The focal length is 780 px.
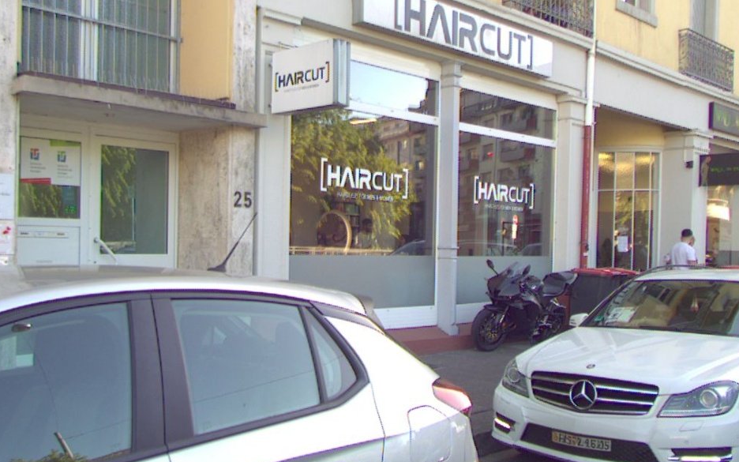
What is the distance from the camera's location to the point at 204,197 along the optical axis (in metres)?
7.88

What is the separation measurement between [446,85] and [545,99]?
8.28ft

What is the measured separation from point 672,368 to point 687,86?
38.3 ft

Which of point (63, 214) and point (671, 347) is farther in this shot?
point (63, 214)

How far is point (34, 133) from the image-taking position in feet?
22.8

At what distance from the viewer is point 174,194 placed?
8.13 m

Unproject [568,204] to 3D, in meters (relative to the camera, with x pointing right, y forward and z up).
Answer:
(3.01, 12.58, 0.38)

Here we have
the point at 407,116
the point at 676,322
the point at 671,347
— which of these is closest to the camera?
the point at 671,347

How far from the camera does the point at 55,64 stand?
7.07 meters

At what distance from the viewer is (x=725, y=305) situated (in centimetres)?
799

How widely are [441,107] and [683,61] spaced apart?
7132mm

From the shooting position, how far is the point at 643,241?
58.4 feet

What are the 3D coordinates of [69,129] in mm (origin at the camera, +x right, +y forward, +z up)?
(-2877, 7213, 937)

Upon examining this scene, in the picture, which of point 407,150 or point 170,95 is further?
point 407,150

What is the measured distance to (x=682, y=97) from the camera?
15408 millimetres

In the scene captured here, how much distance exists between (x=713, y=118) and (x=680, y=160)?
1.10 metres

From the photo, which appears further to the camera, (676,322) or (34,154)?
(34,154)

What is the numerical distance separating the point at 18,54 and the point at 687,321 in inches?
220

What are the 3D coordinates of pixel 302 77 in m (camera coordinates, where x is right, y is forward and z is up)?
(-0.67, 7.68, 1.44)

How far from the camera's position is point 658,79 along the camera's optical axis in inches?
575

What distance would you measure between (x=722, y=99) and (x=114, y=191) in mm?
12696

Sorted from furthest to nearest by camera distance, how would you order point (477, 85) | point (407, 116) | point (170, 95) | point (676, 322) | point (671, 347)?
point (477, 85) → point (407, 116) → point (170, 95) → point (676, 322) → point (671, 347)

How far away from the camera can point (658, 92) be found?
48.0 feet
